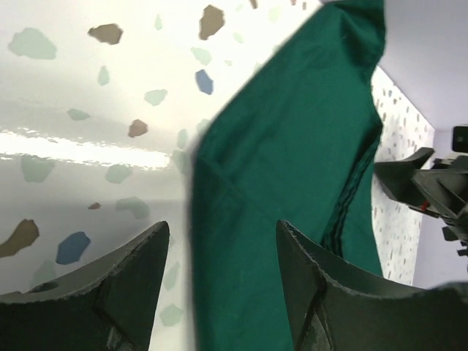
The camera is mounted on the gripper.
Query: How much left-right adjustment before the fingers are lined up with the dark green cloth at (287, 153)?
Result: Right 4.9 cm
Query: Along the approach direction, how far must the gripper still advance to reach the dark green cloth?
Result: 9.3 cm
